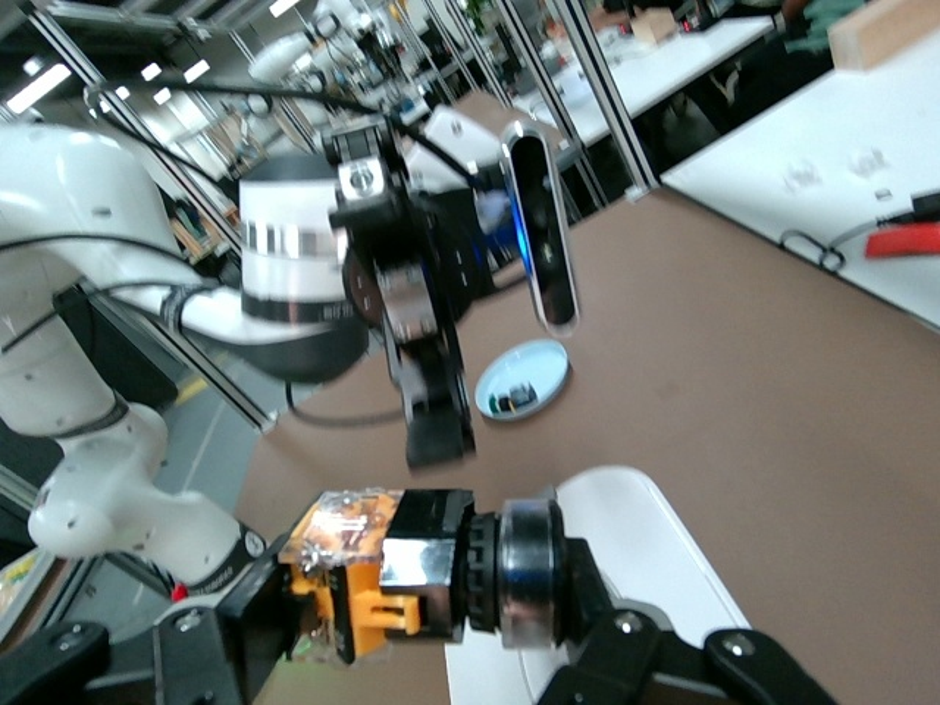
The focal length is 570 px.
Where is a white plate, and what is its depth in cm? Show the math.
Location: (536, 363)
Edges: (480, 409), (565, 352)
Apparent span = sqrt((565 - 480)^2 + (409 - 352)^2) = 102 px
Actual span ≈ 18.0 cm
Depth = focal length * actual span / apparent span = 570 * 18.0 / 102 = 100.6 cm
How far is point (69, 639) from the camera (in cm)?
10.3
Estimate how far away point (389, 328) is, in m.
0.31
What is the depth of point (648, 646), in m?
0.10
